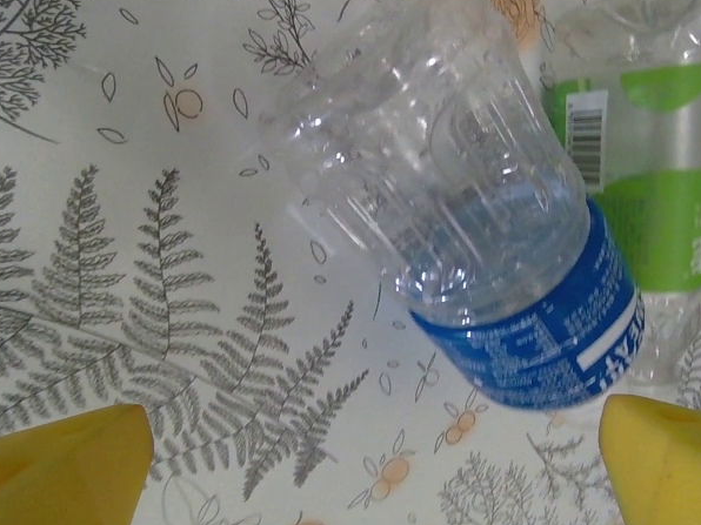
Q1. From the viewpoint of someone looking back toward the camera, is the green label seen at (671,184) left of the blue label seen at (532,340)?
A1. Yes.

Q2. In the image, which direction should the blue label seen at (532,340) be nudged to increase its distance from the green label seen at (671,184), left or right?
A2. Left.

